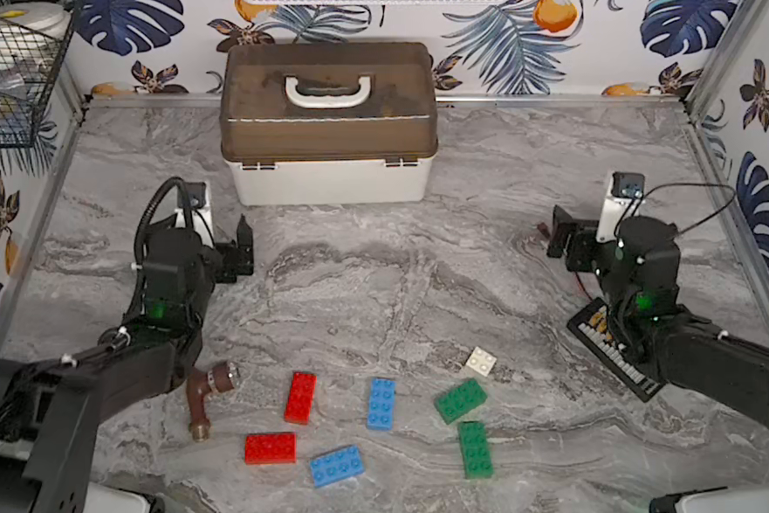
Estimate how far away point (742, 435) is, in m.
0.85
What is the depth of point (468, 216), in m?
1.08
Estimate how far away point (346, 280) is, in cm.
99.9
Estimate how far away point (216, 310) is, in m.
0.96
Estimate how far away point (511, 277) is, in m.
1.00
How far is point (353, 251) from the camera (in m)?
1.03
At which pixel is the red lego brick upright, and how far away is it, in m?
(302, 384), 0.881 m
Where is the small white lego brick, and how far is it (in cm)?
(480, 360), 90.3 cm
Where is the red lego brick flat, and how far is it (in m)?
(258, 446), 0.832 m
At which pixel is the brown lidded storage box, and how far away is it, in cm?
(329, 130), 95.5 cm
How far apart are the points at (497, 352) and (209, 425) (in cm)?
40.9
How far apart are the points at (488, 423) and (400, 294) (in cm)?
22.1
